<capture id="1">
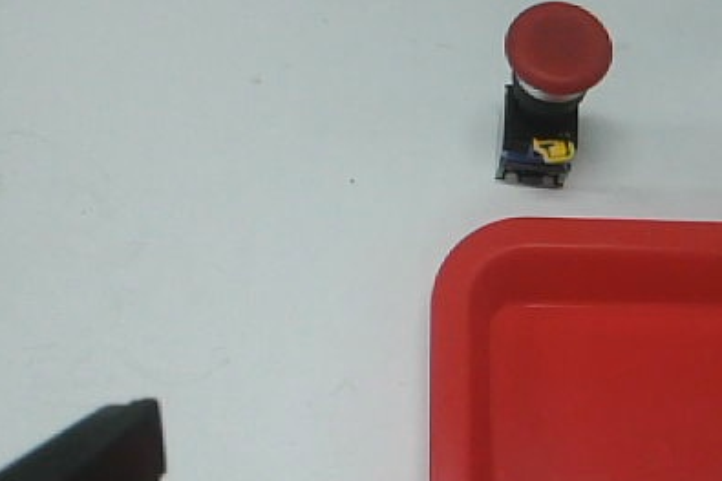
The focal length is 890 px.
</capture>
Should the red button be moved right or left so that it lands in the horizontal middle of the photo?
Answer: Left.
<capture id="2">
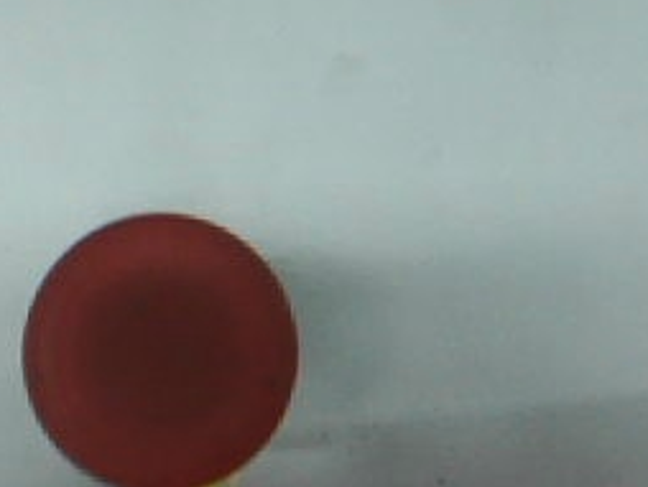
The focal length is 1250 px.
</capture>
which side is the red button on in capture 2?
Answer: Left.
